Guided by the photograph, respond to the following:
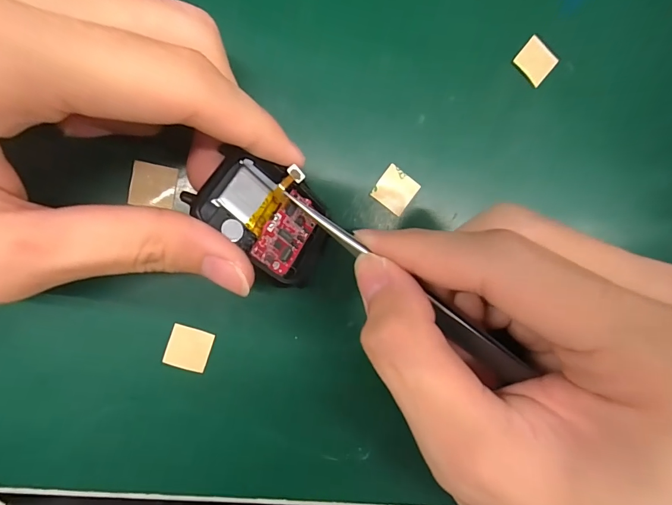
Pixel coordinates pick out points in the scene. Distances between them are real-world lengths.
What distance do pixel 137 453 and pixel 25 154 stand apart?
0.11 m

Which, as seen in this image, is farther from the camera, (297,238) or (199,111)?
(297,238)

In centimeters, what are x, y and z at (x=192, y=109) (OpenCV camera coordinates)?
(-3.6, -3.6, 9.7)

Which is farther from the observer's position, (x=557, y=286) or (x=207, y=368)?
(x=207, y=368)

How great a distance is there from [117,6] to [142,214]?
5.2cm

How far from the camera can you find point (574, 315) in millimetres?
89

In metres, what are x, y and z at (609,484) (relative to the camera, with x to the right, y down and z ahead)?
(0.067, 0.057, 0.094)

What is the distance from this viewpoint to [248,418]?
14.9 cm

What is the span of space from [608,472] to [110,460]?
0.16m

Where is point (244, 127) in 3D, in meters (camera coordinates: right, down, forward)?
(-0.027, -0.037, 0.112)

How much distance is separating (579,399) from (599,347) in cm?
1.7

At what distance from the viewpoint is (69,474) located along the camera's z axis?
0.472 feet

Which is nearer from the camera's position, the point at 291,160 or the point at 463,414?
the point at 463,414

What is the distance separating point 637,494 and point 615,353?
0.127 feet

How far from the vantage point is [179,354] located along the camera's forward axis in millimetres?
143

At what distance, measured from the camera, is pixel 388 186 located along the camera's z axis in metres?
0.15

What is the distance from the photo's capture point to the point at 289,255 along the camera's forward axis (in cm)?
13.3

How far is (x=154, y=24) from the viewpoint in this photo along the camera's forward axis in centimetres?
10.0

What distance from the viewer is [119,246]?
0.338 ft

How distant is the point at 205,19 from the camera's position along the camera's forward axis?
0.11 m

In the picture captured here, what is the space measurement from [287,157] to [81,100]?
0.06m
